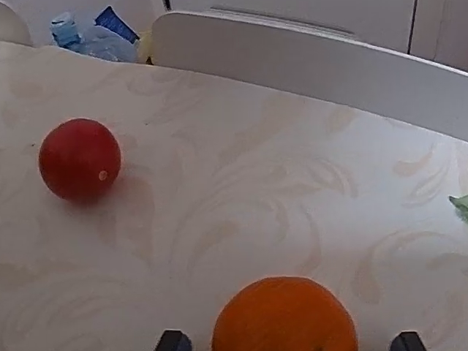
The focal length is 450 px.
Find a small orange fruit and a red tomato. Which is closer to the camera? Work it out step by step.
Small orange fruit: pixel (284, 336), depth: about 9.8 cm
Red tomato: pixel (80, 161), depth: about 14.2 cm
Depths: 9.8 < 14.2
Closer to the camera: small orange fruit
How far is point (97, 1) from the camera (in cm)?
104.7
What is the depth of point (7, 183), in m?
0.165
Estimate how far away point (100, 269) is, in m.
0.141
